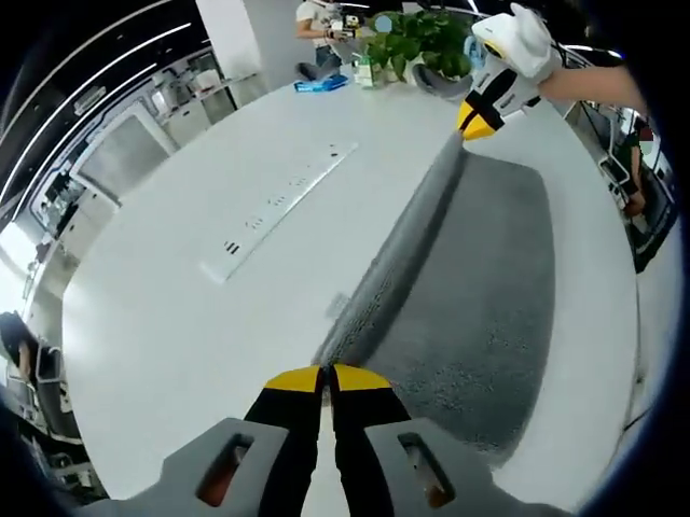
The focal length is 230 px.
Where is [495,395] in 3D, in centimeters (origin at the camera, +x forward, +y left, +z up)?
(11.4, -11.6, -9.8)

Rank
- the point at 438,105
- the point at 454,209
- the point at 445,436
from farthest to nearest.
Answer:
the point at 438,105 → the point at 454,209 → the point at 445,436

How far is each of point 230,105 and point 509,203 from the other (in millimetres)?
4079

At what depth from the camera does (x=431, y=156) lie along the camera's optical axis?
0.285 m

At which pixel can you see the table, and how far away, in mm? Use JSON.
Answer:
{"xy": [183, 324], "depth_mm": 200}

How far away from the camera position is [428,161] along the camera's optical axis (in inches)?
11.03

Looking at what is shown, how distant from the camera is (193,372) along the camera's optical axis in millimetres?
170

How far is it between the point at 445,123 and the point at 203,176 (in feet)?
1.606

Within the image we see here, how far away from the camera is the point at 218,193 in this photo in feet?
1.060

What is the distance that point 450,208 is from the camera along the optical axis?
216 millimetres

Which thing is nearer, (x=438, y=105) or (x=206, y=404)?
(x=206, y=404)

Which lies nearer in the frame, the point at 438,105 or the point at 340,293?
the point at 340,293

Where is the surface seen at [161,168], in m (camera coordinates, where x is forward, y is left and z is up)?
(0.509, 0.540, 0.289)

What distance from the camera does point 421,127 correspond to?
13.46 inches

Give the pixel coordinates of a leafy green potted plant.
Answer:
[416, 43]

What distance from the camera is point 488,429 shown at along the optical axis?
0.101 metres

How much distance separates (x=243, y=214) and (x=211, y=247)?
59 mm

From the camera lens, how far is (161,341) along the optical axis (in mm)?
192

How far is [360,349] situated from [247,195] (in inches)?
10.20

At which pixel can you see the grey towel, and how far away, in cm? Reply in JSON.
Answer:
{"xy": [479, 292], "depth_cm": 16.1}
